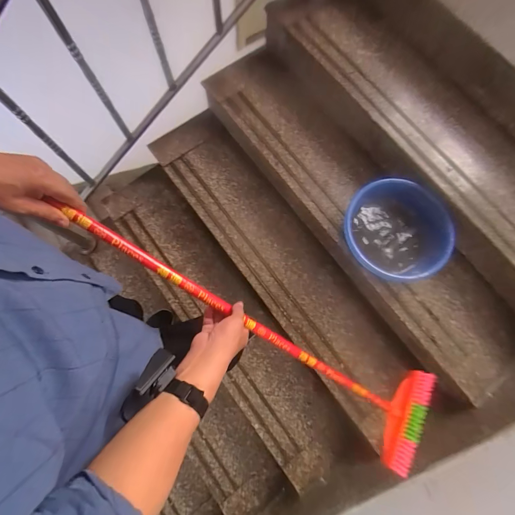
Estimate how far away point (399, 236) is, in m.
0.837
